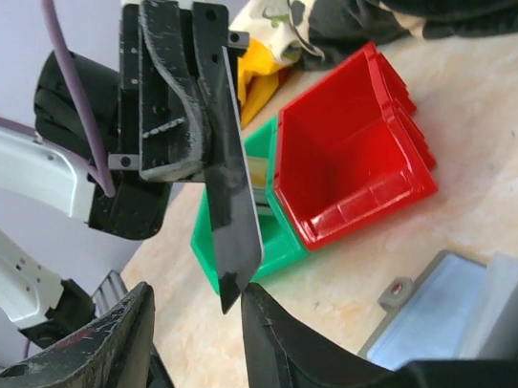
required lateral move for the red bin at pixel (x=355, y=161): right
depth reading for the red bin: 445 millimeters
